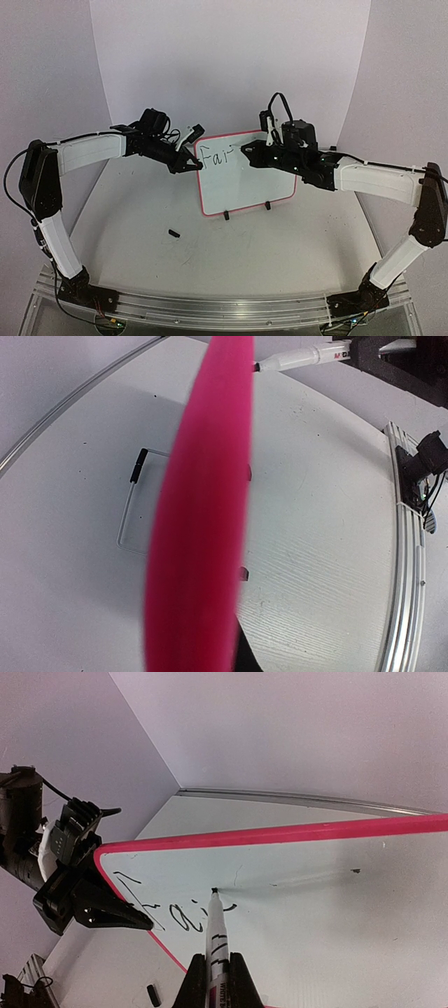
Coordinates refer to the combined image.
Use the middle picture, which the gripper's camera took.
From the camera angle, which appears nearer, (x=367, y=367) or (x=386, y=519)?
(x=367, y=367)

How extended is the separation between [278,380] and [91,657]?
68.2 centimetres

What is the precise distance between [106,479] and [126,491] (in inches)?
1.58

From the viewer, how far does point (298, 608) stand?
0.294 metres

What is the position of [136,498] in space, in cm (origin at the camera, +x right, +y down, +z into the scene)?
(-11.7, -0.1, 32.8)

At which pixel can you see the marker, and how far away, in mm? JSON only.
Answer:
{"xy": [301, 357], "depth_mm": 86}

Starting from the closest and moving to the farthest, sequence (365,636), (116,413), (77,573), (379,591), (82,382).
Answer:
(77,573) < (365,636) < (379,591) < (116,413) < (82,382)

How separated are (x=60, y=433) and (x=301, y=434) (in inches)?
18.56

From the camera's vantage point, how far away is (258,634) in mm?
269

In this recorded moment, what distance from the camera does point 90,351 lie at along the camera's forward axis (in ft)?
1.362

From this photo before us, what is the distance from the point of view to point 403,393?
0.476 m

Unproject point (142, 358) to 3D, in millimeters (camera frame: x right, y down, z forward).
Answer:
(-190, -353, 506)

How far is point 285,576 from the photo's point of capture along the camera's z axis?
0.313 metres

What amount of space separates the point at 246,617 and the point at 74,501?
11.37 inches

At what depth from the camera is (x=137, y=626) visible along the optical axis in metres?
0.248

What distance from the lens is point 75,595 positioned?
0.246m

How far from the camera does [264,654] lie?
0.842ft

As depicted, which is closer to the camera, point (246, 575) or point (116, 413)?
point (246, 575)
